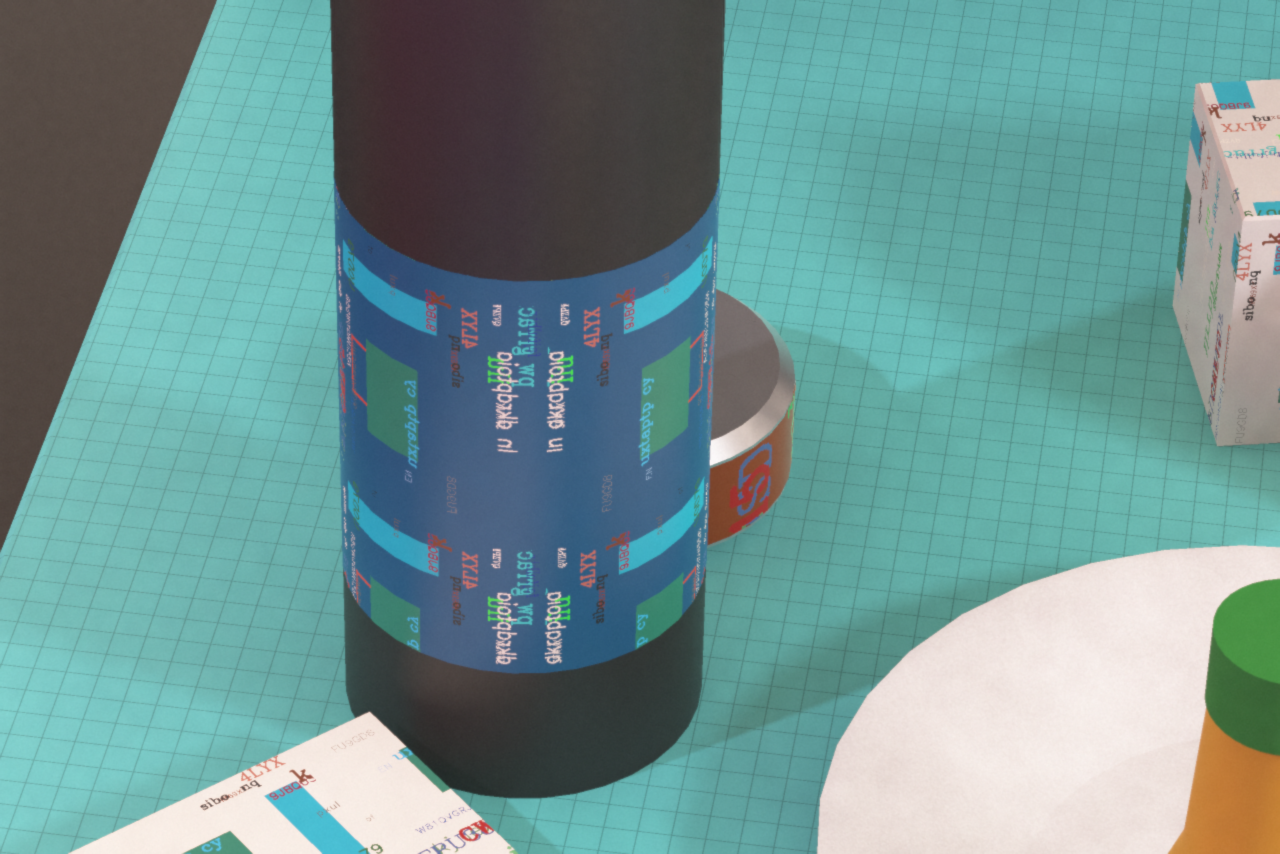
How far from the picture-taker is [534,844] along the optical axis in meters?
1.219

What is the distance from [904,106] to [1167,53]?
83mm

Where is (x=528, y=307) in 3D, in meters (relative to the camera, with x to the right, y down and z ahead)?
(-0.025, -0.027, 1.139)

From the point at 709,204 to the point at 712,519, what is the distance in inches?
6.09

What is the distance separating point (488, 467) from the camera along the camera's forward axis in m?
1.168

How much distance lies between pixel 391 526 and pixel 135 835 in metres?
0.093

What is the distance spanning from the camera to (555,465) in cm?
116.8

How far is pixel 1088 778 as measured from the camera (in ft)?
4.049

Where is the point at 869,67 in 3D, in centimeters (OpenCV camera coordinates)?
(6.6, -10.4, 147.7)

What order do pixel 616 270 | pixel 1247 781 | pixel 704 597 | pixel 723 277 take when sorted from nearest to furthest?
pixel 1247 781 → pixel 616 270 → pixel 704 597 → pixel 723 277

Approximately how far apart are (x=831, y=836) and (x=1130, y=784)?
0.285 ft

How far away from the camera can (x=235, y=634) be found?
4.187 ft

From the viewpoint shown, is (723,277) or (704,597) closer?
(704,597)

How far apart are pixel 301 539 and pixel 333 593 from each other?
0.023 meters

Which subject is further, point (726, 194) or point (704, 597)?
point (726, 194)

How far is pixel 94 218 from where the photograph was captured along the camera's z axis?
2.661 metres

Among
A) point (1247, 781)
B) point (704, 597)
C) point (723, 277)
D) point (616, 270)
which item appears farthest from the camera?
point (723, 277)

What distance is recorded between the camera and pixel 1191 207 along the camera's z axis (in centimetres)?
135.7

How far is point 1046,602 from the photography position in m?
1.257

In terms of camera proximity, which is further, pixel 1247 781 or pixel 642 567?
pixel 642 567

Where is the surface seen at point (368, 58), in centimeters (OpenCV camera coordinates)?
(-5.9, -8.0, 111.7)

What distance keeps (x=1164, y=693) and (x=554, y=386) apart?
19.2 cm

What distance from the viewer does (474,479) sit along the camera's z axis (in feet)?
3.843
